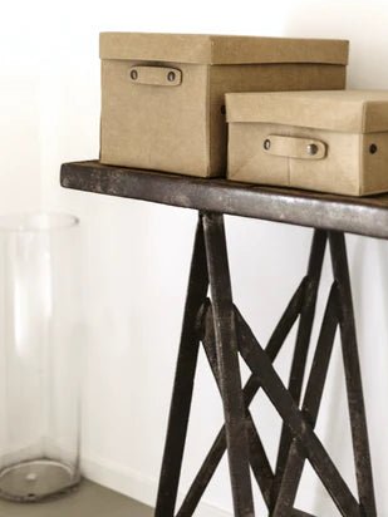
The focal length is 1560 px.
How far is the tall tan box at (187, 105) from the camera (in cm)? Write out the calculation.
Edge pixels: (100, 77), (345, 85)
Physical size ≈ 35.2 cm
Size in the image = √((345 − 100)² + (85 − 77)²) = 245 px
Distance from the camera = focal length × physical size / size in the image = 1560 × 35.2 / 245 = 224.1 cm
